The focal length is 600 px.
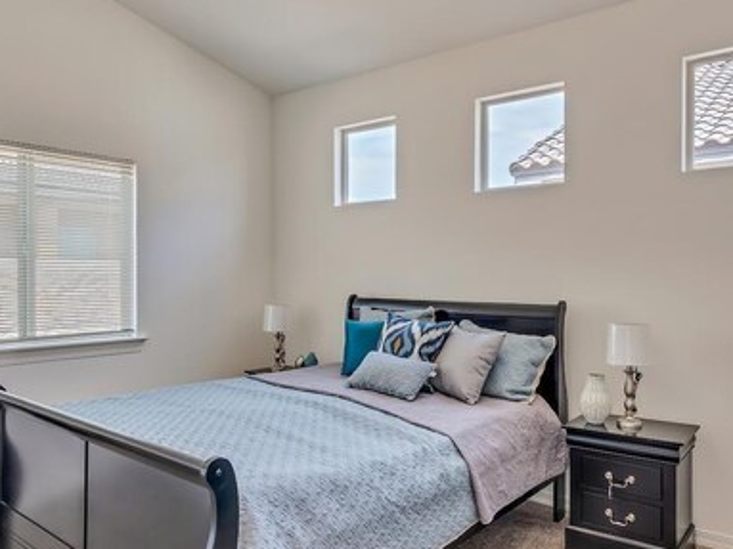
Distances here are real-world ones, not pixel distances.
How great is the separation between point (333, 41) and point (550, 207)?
71.8 inches

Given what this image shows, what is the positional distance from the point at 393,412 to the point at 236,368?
2395 millimetres

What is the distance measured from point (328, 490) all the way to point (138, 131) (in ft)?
10.5

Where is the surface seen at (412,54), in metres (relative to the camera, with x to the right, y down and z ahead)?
(0.32, -1.45, 3.98)

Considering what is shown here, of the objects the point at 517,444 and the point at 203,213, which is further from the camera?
the point at 203,213

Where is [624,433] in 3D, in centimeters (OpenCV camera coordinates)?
(121, 74, 269)

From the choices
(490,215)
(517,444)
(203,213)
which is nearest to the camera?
(517,444)

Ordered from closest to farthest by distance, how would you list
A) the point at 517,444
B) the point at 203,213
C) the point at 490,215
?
the point at 517,444, the point at 490,215, the point at 203,213

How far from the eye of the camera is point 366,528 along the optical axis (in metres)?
1.96

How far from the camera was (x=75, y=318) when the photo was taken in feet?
13.2

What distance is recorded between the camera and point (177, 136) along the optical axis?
4455 millimetres

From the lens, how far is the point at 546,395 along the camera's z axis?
327 cm

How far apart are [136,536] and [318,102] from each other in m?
3.57

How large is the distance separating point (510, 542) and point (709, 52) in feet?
8.61

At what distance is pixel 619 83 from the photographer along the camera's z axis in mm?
3107

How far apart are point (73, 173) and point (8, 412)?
76.2 inches

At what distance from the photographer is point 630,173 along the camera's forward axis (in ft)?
10.0

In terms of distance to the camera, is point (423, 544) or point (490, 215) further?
point (490, 215)

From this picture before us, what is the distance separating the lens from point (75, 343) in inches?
155

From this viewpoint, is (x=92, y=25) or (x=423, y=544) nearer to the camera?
(x=423, y=544)

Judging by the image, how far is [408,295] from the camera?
407 centimetres

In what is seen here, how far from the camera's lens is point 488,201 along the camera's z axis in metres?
3.65

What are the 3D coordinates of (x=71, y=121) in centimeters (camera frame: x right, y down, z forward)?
(-182, -95, 394)
